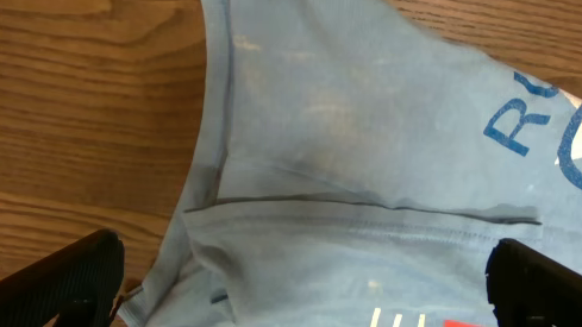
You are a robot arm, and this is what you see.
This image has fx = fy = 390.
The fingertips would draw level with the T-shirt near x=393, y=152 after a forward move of 11.5 centimeters.
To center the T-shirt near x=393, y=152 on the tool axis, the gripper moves 4.7 centimeters right and 4.1 centimeters down.
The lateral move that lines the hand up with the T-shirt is 4.7 centimeters right.
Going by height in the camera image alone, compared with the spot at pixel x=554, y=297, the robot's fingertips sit higher.
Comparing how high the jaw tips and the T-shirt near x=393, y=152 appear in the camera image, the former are lower.
